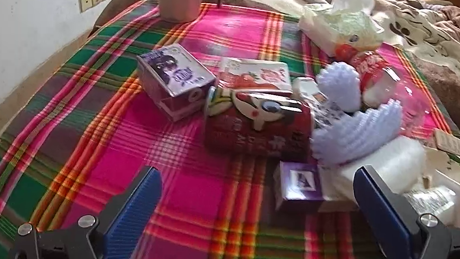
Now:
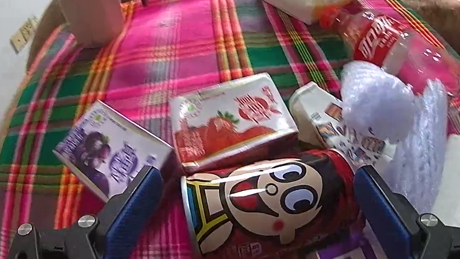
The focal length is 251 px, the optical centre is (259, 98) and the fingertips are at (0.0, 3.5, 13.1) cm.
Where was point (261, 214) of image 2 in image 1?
[248, 104]
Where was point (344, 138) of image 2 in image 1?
[319, 110]
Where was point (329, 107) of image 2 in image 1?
[316, 93]
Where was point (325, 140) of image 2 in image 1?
[305, 103]
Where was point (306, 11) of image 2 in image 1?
[329, 46]
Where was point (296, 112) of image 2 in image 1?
[294, 87]
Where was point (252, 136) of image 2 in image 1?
[264, 86]
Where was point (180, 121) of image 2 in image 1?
[224, 68]
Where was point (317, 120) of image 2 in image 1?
[304, 95]
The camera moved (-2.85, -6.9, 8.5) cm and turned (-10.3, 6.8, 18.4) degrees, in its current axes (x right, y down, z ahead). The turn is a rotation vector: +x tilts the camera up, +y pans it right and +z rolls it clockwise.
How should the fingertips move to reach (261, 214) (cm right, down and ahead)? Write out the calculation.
Same point in image 1: (248, 104)
Lens distortion: small
Corrected for the turn = (248, 104) rotated by (10.3, -6.8, -18.4) degrees = (213, 67)
Disparity in y = 67 - 214 = -147 px
Pixels from centre = 67 - 98 = -31 px
Depth = (focal length · move down - pixels from centre · move ahead) / disparity = (251 · (-6.9) - (-31) · 8.5) / (-147) = (-1731.9 - (-263.5)) / (-147) = -1468.4 / (-147) = 10.0 cm
Right of the camera ≈ 0.1 cm
Down from the camera ≈ 5.0 cm
From the fingertips = (right, down, depth) - fingertips = (0.1, 5.0, 10.0) - (0.0, 3.5, 13.1) = (0.1, 1.5, -3.1) cm
Between the fingers? maybe
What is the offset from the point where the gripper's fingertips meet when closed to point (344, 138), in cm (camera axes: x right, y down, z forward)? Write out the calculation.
Same point in image 1: (319, 110)
Lens distortion: small
Corrected for the turn = (319, 110) rotated by (10.3, -6.8, -18.4) degrees = (283, 51)
Disparity in y = 51 - 138 = -87 px
Pixels from centre = 51 - 98 = -47 px
Depth = (focal length · move down - pixels from centre · move ahead) / disparity = (251 · (-6.9) - (-47) · 8.5) / (-87) = (-1731.9 - (-399.5)) / (-87) = -1332.4 / (-87) = 15.3 cm
Right of the camera ≈ 5.5 cm
Down from the camera ≈ 2.6 cm
From the fingertips = (right, down, depth) - fingertips = (5.5, 2.6, 15.3) - (0.0, 3.5, 13.1) = (5.5, -0.9, 2.2) cm
Between the fingers? no
